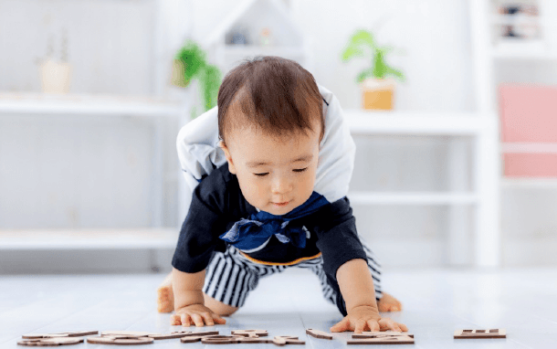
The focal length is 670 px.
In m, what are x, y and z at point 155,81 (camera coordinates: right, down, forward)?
(-0.45, -0.34, 2.46)

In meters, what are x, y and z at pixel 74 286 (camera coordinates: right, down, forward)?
(-0.54, 0.29, 1.74)

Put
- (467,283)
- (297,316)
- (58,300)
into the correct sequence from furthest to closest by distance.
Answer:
(467,283) > (58,300) > (297,316)

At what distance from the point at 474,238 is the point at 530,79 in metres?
0.70

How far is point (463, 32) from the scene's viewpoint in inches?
107

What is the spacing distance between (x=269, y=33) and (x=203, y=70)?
15.6 inches

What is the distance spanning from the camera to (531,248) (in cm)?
272

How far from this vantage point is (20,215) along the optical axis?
237cm

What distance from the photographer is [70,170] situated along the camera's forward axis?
7.90 ft

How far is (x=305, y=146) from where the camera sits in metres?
0.90

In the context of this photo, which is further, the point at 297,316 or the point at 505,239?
the point at 505,239

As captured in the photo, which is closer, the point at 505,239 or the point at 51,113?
the point at 51,113

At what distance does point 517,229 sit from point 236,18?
141cm

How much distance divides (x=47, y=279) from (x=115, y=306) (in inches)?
31.1

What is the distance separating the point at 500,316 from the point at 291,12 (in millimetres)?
1700

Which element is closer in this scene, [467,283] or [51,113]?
[467,283]

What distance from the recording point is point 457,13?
2720 millimetres

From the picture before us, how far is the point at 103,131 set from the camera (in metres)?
2.43

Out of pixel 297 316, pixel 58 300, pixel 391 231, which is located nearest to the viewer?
pixel 297 316

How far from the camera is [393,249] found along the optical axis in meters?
2.63

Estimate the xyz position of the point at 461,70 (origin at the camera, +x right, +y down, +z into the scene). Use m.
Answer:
(0.74, -0.42, 2.71)

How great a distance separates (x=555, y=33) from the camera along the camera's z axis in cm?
271

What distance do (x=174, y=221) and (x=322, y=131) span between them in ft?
5.12
